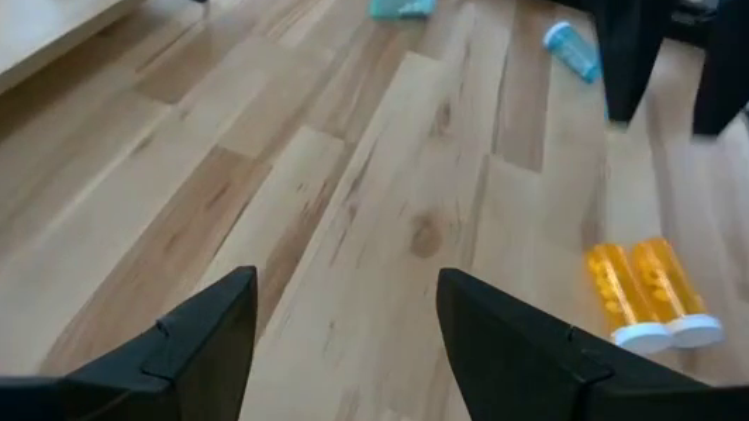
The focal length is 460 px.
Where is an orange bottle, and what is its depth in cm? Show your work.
Location: (641, 335)
Edges: (592, 248), (649, 353)
Span in the image = √((649 − 592)² + (353 − 248)²) = 119 px
True span ≈ 6.6 cm
Distance = focal length × true span / span in the image = 460 × 6.6 / 119 = 25.5 cm
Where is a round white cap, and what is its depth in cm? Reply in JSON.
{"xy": [562, 24], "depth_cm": 44.2}
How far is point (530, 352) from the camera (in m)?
0.071
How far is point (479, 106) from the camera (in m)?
0.378
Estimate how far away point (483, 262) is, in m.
0.278
